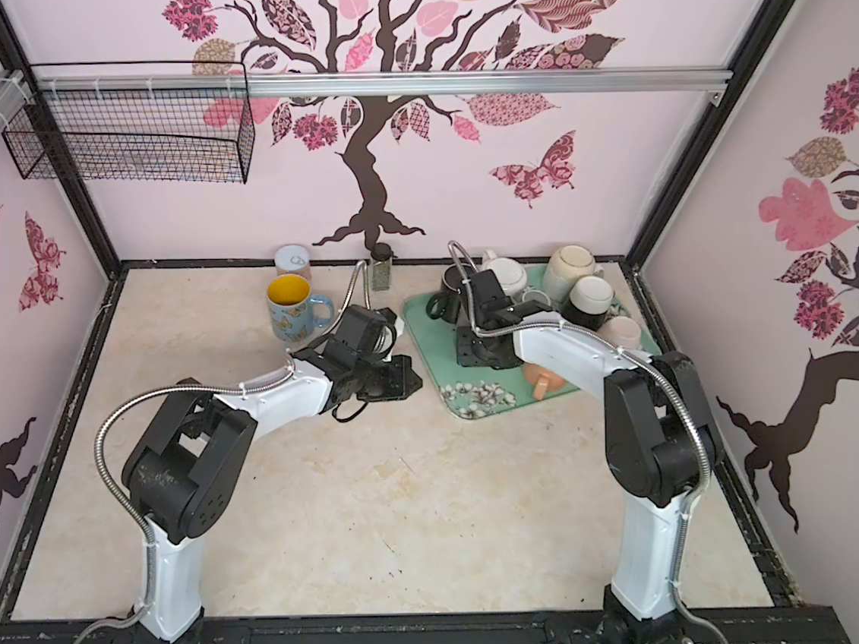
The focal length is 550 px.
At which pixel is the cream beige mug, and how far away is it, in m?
(568, 263), 1.106 m
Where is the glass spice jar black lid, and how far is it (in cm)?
(381, 254), 112.9 cm
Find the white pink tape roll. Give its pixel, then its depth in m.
(291, 259), 1.159 m
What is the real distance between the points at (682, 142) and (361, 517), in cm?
93.2
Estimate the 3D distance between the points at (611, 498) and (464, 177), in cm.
65.8
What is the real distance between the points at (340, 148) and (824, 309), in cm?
81.8
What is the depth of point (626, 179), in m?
1.147
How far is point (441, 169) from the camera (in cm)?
112.3
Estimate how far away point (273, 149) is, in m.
1.064
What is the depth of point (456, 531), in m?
0.864
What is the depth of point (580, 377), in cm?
62.5
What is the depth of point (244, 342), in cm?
109.3
